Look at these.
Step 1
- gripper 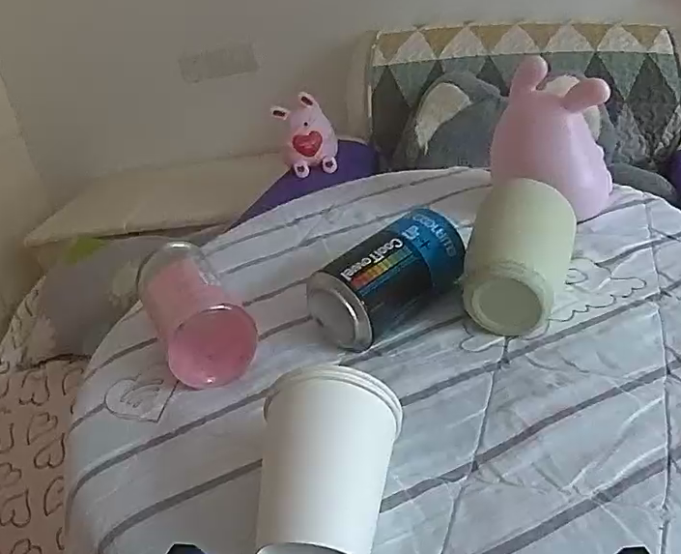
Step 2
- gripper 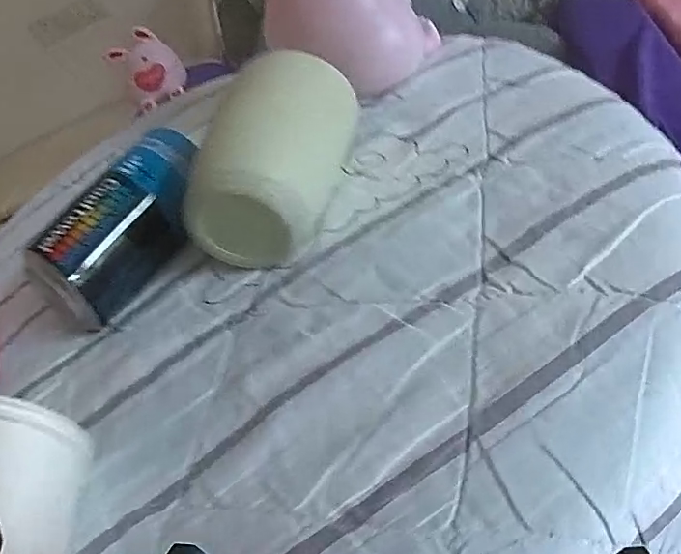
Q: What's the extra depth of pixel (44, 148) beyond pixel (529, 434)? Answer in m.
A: About 1.374 m further away.
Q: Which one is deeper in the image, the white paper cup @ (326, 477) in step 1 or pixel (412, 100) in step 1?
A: Pixel (412, 100) in step 1, it's more distant.
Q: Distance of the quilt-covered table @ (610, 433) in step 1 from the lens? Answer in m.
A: 0.293 m, roughly.
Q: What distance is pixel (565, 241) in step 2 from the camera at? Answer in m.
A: I'd say 0.239 m.
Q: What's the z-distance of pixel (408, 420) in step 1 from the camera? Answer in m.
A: Somewhere near 0.342 m.
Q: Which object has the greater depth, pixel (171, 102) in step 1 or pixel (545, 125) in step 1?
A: It would be pixel (171, 102) in step 1.
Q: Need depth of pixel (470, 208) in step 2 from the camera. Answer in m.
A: Approximately 0.275 m.
